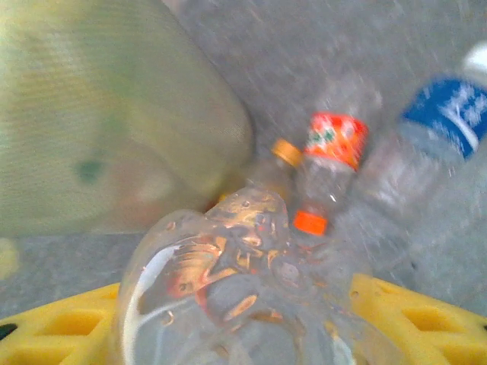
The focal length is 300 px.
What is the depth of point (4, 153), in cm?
14.6
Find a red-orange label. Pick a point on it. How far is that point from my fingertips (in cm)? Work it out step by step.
Where the fingertips would meet: pixel (247, 291), depth ~ 9.3 cm
Red-orange label: pixel (337, 136), depth ~ 26.9 cm
Ahead = object depth - fingertip depth = 26.9 - 9.3 = 17.6 cm
Right of the fingertips ~ 8.2 cm
Down from the fingertips ~ -7.5 cm
Distance = sqrt(ahead**2 + right**2 + down**2) = sqrt(17.6**2 + 8.2**2 + (-7.5)**2) = 20.8 cm
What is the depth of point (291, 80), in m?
0.367
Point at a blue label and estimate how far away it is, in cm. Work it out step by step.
Location: (450, 106)
Opposite edges: (438, 134), (471, 84)
Size in the image = sqrt((471 - 438)**2 + (134 - 84)**2) = 60 px
Real size ~ 4.6 cm
Distance from the camera = focal length * real size / size in the image = 300 * 4.6 / 60 = 23.0 cm
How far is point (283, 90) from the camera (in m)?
0.369
